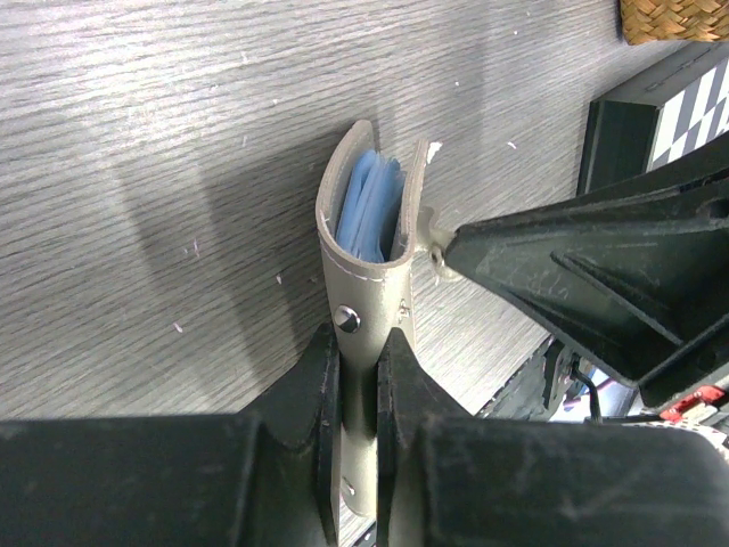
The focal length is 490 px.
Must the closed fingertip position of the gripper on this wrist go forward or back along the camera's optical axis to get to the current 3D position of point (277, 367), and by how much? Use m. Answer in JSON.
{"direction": "forward", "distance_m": 0.020}

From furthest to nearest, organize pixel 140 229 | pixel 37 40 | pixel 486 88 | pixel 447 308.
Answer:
pixel 447 308 → pixel 486 88 → pixel 140 229 → pixel 37 40

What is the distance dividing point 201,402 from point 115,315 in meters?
0.042

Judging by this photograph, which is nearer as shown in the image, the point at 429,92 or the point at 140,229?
the point at 140,229

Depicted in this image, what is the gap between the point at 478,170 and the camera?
224 mm

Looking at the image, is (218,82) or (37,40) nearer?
(37,40)

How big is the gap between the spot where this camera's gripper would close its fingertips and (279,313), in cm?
2.8

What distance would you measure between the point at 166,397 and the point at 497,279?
0.368 ft

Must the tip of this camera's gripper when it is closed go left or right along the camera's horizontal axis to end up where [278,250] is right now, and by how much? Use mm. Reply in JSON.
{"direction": "left", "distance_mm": 23}

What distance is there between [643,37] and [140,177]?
29.2 centimetres

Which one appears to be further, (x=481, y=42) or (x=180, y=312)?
(x=481, y=42)

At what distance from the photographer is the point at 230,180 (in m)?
0.132

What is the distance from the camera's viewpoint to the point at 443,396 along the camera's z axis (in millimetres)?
90

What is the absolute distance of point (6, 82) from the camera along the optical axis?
0.296 feet

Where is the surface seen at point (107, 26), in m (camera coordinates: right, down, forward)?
(-0.052, -0.050, 0.099)

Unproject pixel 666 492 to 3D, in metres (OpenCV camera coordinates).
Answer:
(0.019, 0.014, 0.031)

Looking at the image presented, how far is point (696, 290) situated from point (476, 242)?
0.071 m

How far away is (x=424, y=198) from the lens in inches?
7.90

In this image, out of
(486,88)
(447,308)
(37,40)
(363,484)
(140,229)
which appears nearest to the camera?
(37,40)

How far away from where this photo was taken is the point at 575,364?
427 mm

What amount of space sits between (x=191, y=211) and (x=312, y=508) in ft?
0.281

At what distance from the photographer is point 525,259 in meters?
0.164

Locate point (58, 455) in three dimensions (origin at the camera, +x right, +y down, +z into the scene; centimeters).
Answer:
(-2.0, 1.2, 3.3)

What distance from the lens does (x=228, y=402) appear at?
157 millimetres

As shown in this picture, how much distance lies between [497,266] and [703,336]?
2.56 inches

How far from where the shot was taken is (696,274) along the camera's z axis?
0.154 metres

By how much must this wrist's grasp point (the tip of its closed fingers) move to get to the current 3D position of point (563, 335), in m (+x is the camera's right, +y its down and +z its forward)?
(0.072, 0.003, 0.020)
